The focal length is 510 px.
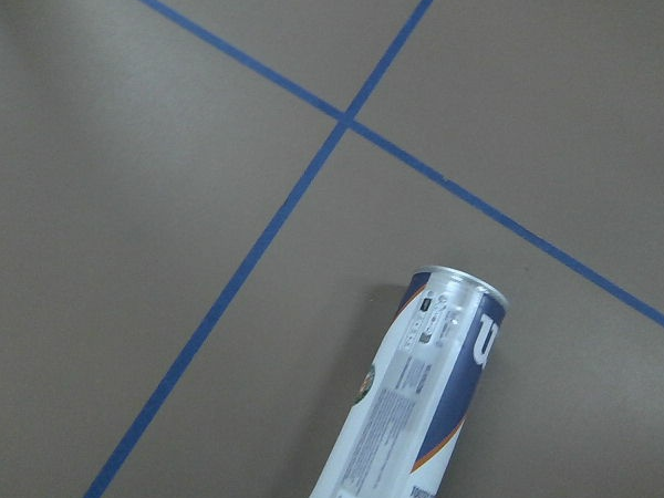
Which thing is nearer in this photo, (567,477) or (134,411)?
(134,411)

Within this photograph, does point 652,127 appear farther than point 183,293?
Yes

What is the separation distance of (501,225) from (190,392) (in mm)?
295

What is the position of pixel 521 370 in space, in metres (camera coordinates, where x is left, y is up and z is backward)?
(-0.157, -0.100, -0.424)

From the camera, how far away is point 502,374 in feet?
1.380

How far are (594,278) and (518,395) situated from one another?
0.130 meters

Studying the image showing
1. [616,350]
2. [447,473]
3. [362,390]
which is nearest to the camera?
[362,390]

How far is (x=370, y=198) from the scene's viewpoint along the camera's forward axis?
0.441 metres

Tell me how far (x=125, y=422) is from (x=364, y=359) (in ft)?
0.594

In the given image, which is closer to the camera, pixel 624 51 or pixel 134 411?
pixel 134 411

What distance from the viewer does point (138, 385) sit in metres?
0.375

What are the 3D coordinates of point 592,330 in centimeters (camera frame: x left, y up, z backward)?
(-22.6, -7.1, -44.4)

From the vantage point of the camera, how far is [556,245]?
1.507ft

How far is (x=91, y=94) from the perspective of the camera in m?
0.426

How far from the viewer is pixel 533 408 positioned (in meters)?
0.417

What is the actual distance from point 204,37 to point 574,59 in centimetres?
36.6

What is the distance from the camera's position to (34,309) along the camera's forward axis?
1.237 ft

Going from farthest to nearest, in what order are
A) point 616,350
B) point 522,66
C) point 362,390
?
point 522,66 → point 616,350 → point 362,390

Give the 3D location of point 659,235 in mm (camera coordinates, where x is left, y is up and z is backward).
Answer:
(-307, 13, -479)

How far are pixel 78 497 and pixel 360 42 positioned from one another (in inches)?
17.15

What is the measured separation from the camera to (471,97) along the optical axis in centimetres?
48.6

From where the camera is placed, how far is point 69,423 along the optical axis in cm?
36.1

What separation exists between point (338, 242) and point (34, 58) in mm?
295
